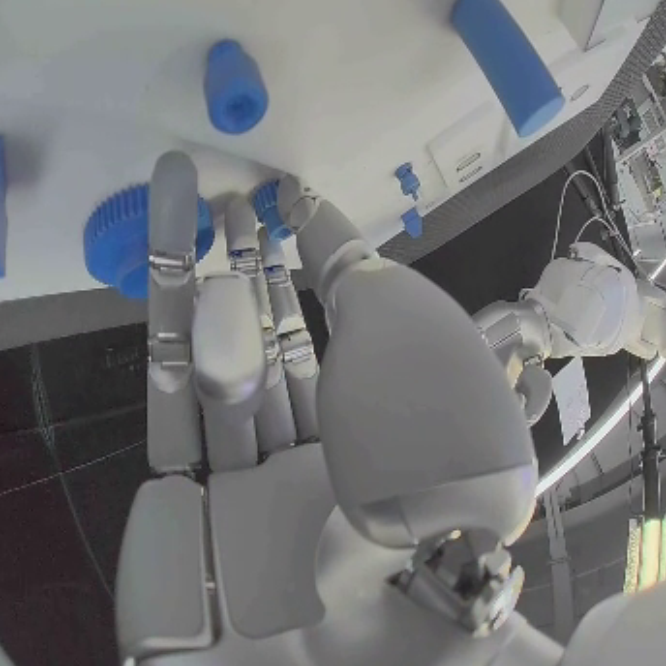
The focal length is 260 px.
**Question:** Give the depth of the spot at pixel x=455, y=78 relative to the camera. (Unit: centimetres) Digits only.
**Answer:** 7.8

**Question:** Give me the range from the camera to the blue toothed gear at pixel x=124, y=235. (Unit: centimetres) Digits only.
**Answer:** 8.0

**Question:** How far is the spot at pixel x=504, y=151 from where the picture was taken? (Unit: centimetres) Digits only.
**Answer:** 20.5

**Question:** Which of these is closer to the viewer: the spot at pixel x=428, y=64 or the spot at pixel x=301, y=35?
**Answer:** spot at pixel x=301, y=35

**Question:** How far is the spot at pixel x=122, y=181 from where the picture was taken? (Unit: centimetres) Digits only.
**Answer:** 7.1

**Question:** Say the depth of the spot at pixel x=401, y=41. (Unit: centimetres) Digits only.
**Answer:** 5.6

